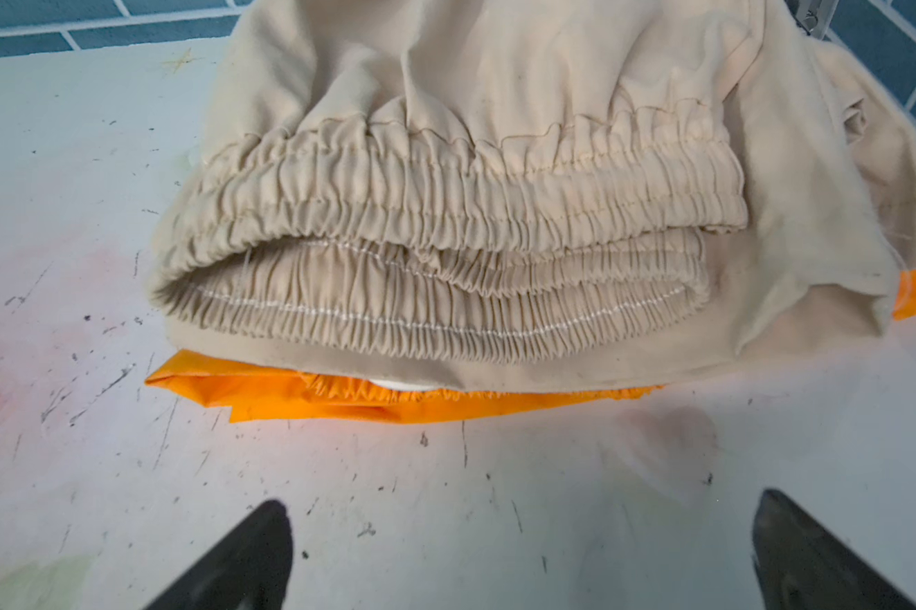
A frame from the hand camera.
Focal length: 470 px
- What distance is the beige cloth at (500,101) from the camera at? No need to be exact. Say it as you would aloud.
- One hundred fifty-six millimetres.
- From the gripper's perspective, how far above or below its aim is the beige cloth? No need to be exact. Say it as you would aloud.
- Fifty-seven millimetres up.
